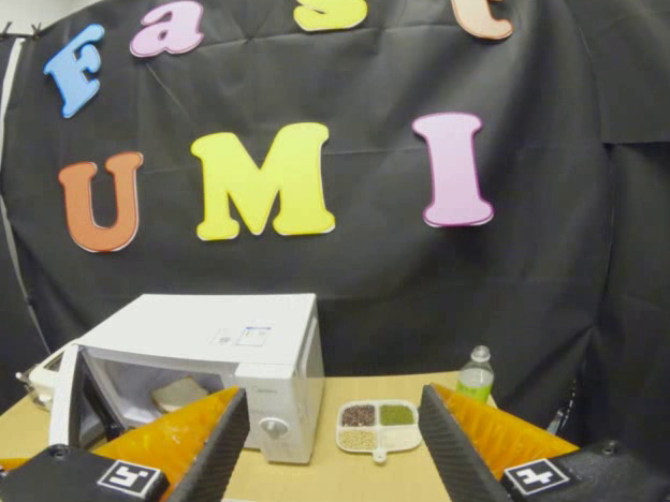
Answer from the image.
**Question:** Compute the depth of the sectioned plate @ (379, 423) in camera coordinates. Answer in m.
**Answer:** 0.572 m

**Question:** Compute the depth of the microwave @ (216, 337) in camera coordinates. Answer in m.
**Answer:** 0.515 m

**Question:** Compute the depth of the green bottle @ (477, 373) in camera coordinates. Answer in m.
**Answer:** 0.487 m

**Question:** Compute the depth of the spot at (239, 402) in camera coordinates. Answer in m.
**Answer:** 0.131 m

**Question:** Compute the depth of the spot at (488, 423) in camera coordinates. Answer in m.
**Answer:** 0.106 m

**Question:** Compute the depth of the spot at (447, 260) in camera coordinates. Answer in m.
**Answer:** 0.809 m

